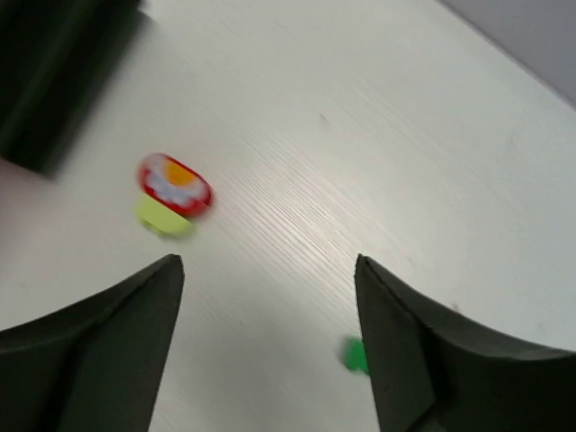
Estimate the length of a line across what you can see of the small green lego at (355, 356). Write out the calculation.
Physical size ≈ 2.8 cm
Edges: (355, 337), (355, 371)
Size in pixels = 371 − 337 = 34 px
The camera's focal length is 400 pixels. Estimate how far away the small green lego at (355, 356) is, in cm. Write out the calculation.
Distance = focal length × physical size ÷ size in pixels = 400 × 2.8 ÷ 34 = 32.9 cm
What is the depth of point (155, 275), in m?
0.118
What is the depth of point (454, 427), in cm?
6.6
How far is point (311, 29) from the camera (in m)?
0.399
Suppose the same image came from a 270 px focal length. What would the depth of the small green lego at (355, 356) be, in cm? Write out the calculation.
Distance = focal length × physical size ÷ size in pixels = 270 × 2.8 ÷ 34 = 22.2 cm
